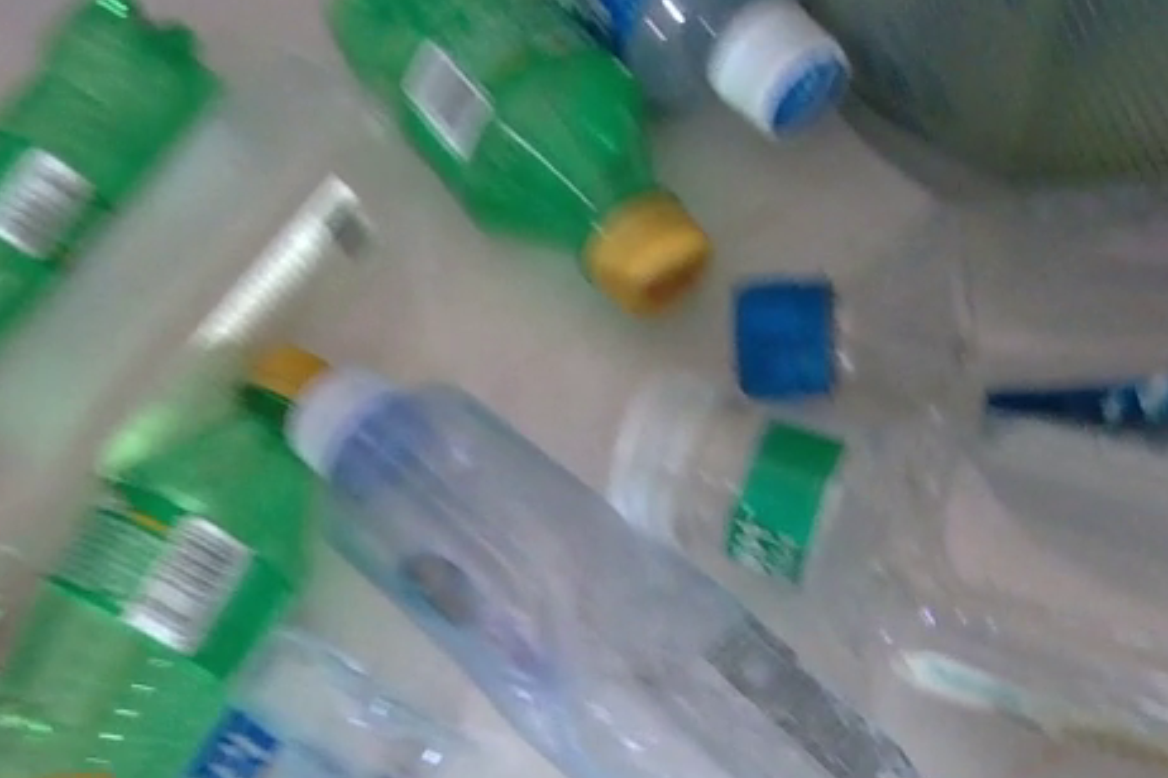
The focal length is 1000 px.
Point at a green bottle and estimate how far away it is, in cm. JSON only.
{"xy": [506, 94], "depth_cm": 26.5}
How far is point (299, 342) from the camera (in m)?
0.31
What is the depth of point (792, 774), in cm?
19.1
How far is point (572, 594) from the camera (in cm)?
21.8
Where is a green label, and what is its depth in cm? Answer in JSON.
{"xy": [792, 463], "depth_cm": 21.4}
